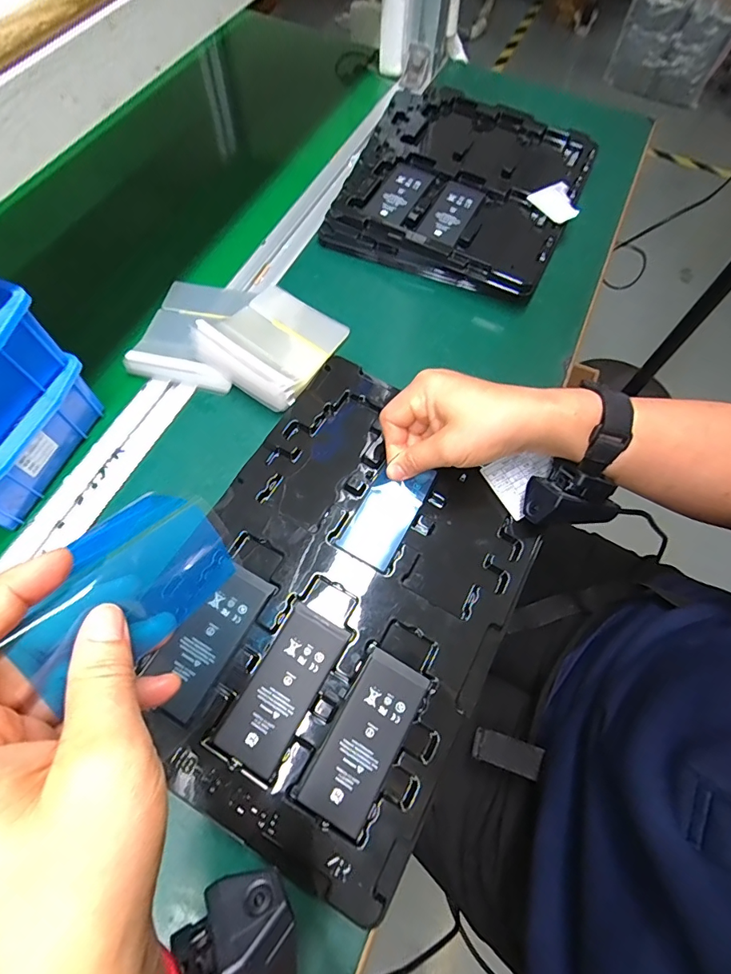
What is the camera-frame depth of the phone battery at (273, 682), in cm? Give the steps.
Opposite edges: (323, 618), (239, 764)
True size across the line of sight ≈ 11.0 cm
Apparent size = √((323 - 239)² + (764 - 618)²) = 168 px
Focal length ≈ 460 px
Depth = focal length × true size / apparent size = 460 × 11.0 / 168 = 30.1 cm
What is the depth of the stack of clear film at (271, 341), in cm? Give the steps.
Opposite edges: (196, 321), (294, 400)
True size across the line of sight ≈ 11.2 cm
Apparent size = √((294 - 196)² + (400 - 321)²) = 126 px
Depth = focal length × true size / apparent size = 460 × 11.2 / 126 = 40.9 cm
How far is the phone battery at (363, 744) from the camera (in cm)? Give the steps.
Opposite edges: (402, 662), (324, 820)
True size across the line of sight ≈ 11.2 cm
Apparent size = √((402 - 324)² + (820 - 662)²) = 176 px
Depth = focal length × true size / apparent size = 460 × 11.2 / 176 = 29.3 cm
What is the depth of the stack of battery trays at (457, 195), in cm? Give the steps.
Opposite edges: (358, 158), (565, 227)
True size across the line of sight ≈ 24.6 cm
Apparent size = √((565 - 358)² + (227 - 158)²) = 218 px
Depth = focal length × true size / apparent size = 460 × 24.6 / 218 = 51.9 cm
